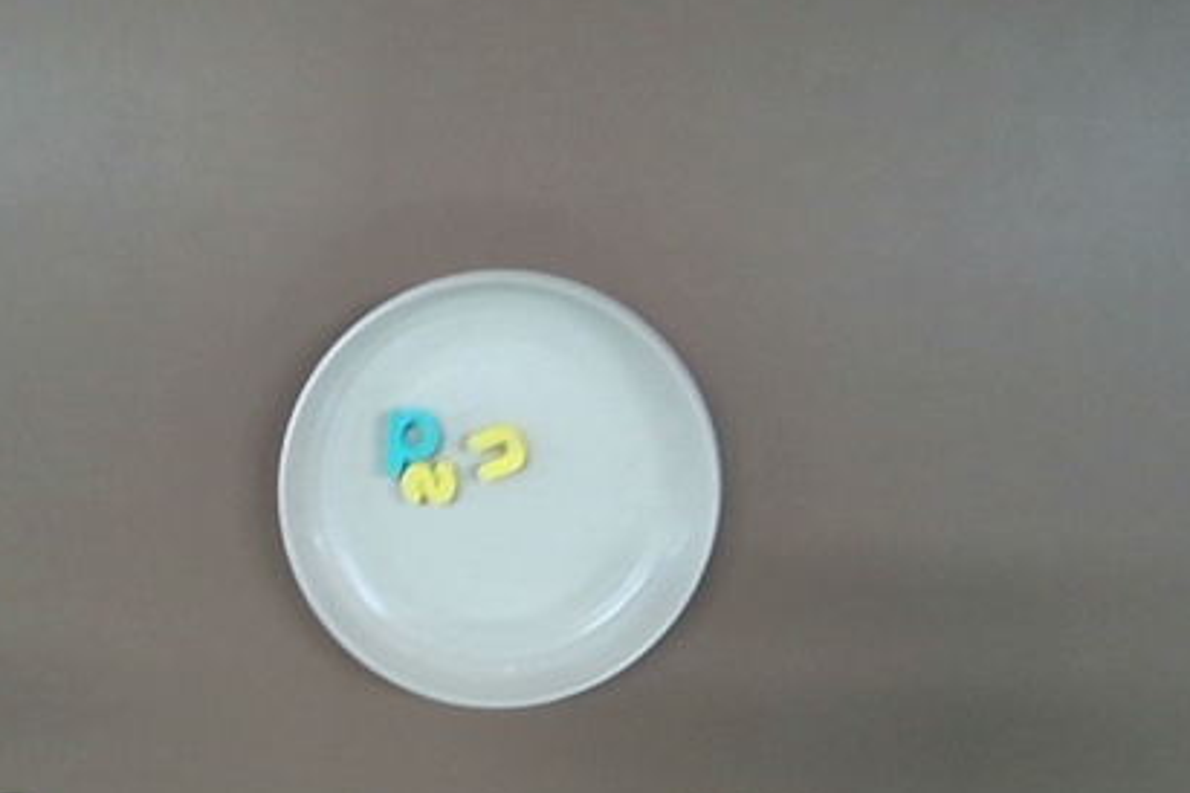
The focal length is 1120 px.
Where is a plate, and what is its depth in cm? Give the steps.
Pixel: (482, 577)
Edges: (279, 490), (719, 490)
Span in pixels = 719 - 279 = 440 px
Physical span ≈ 19.8 cm
Distance from the camera = focal length * physical span / span in pixels = 1120 * 19.8 / 440 = 50.4 cm
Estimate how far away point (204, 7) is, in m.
0.50
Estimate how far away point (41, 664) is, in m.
0.54
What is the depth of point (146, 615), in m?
0.54
